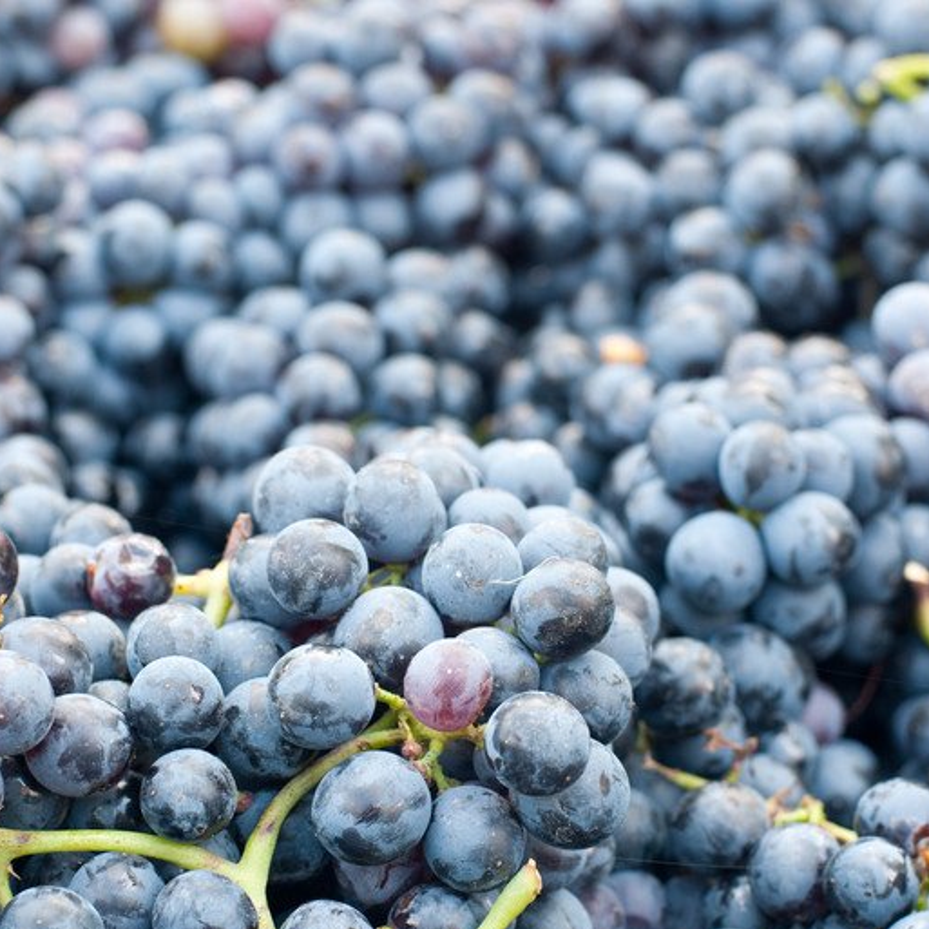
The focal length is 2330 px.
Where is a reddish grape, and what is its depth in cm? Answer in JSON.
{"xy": [448, 685], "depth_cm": 29.0}
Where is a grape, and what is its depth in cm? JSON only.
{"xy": [370, 808], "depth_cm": 28.6}
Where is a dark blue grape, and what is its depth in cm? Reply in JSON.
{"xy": [580, 804], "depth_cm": 29.3}
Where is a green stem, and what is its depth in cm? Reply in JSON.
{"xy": [58, 842], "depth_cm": 28.9}
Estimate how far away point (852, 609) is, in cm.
37.6
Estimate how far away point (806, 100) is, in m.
0.434
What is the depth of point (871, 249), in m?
0.429
